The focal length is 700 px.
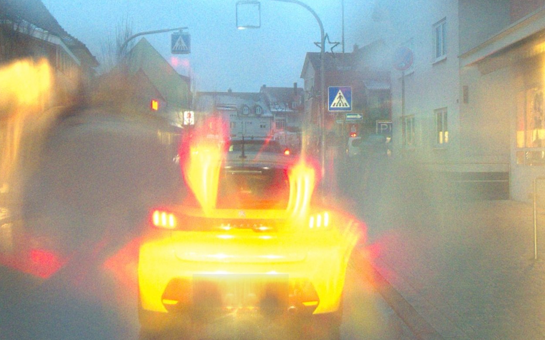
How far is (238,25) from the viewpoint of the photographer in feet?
72.7

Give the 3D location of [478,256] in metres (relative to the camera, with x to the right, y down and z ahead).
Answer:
(2.66, 1.06, 9.18)

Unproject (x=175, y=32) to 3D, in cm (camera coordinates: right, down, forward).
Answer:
(-391, -531, 2827)

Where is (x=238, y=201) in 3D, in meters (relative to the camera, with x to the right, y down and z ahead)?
(-0.27, 0.23, 5.45)

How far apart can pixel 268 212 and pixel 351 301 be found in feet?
3.20

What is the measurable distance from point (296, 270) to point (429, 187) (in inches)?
662

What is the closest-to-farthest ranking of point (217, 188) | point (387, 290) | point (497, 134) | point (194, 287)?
point (194, 287), point (217, 188), point (387, 290), point (497, 134)

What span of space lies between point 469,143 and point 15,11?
44.7 feet

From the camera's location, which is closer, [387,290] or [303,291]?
[303,291]

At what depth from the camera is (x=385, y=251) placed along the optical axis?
9.98m

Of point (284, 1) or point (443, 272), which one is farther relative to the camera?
point (284, 1)

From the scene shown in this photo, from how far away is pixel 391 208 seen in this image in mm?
15570

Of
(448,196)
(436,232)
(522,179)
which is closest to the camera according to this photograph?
(436,232)

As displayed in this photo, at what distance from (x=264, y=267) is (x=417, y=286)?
280cm

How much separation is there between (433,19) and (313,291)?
791 inches

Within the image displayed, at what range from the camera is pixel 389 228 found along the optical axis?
484 inches

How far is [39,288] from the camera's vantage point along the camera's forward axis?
732 centimetres

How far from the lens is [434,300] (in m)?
6.88

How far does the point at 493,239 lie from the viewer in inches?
409

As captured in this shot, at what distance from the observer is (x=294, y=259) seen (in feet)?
17.7

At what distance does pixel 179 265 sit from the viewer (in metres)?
5.33

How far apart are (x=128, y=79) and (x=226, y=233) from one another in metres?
29.0

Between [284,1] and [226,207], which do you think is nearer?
[226,207]
